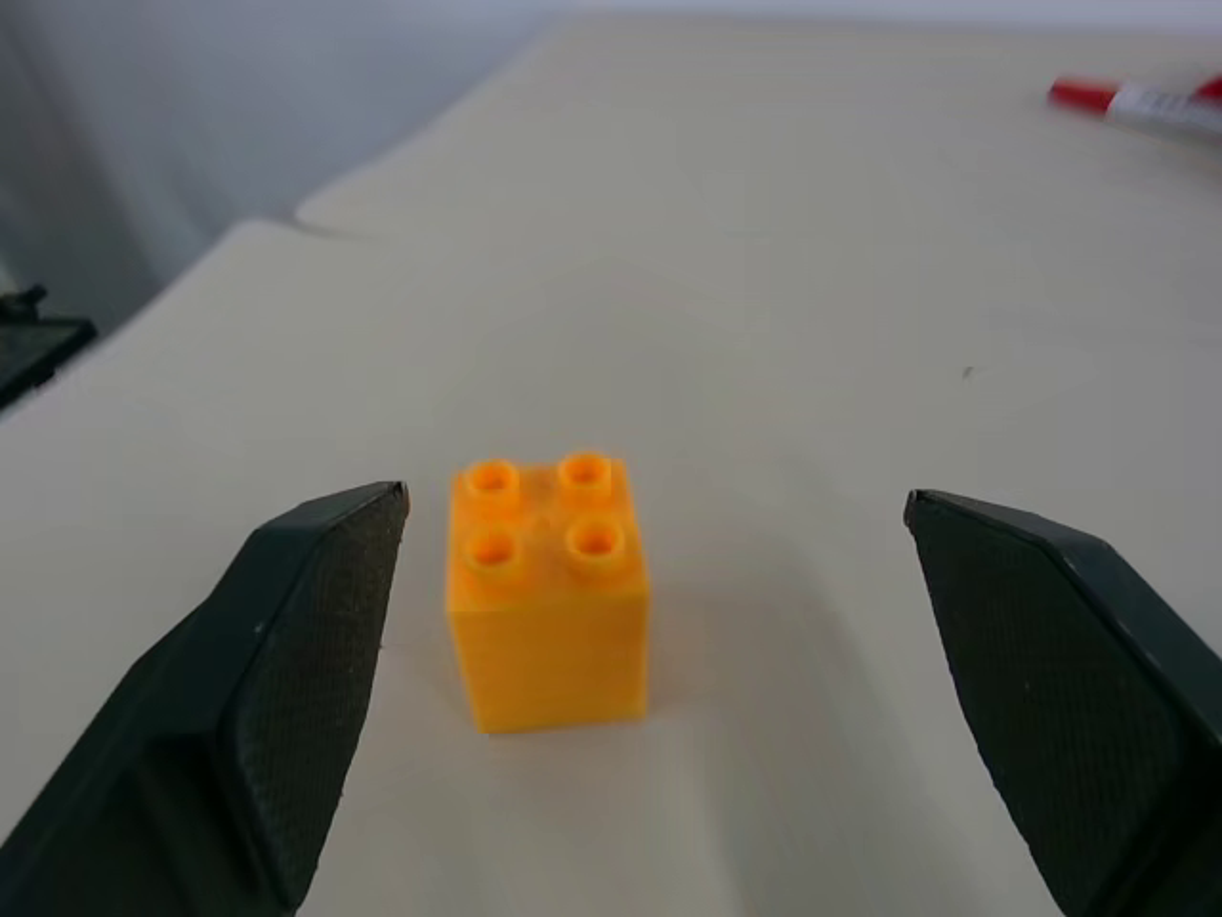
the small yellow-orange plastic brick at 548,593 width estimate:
3.0 centimeters
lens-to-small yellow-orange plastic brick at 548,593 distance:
11.2 centimeters
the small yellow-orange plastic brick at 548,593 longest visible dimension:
4.4 centimeters
